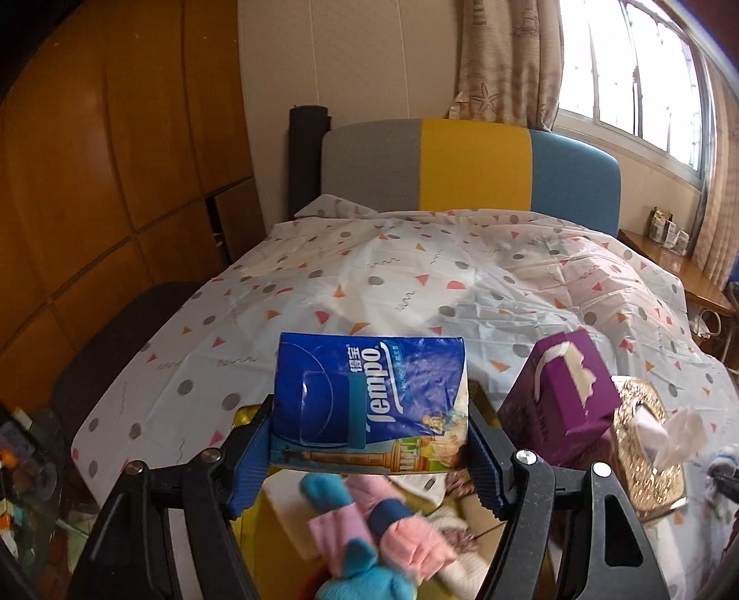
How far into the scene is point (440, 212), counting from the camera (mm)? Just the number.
864

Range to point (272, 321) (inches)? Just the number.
18.8

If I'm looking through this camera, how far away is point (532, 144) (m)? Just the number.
0.687

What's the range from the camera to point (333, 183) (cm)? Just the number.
96.4

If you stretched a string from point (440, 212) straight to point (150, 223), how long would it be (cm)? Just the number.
102.6

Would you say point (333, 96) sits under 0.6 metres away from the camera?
no

